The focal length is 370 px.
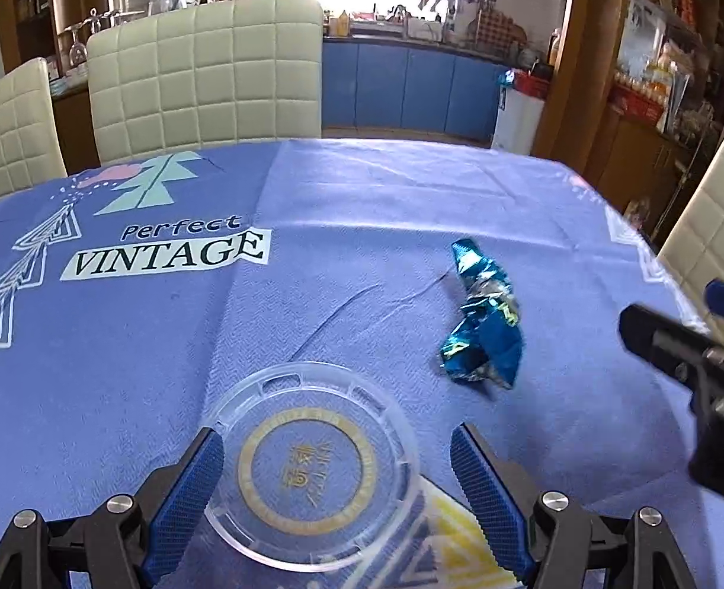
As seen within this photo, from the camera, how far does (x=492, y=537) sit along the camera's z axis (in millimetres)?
74

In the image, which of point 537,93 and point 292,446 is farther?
point 537,93

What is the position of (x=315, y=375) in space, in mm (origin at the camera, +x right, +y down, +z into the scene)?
(-22, 38, 167)

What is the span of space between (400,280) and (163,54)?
532 mm

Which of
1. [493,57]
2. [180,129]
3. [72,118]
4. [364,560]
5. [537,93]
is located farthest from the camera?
[493,57]

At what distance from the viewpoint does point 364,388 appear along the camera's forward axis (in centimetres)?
16.4

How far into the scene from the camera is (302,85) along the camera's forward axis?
1.598 ft

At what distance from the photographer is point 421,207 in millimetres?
289

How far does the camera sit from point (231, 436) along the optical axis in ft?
0.458

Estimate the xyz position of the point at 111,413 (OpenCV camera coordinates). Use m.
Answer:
(-0.122, 0.055, 0.140)

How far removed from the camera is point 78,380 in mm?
149

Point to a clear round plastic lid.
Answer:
(311, 467)

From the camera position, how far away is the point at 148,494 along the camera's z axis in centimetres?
6.9

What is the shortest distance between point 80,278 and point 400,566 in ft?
0.878

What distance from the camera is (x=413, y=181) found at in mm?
323

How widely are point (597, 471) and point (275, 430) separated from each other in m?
0.158

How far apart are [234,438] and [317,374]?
0.049 metres

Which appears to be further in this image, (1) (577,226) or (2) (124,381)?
(1) (577,226)
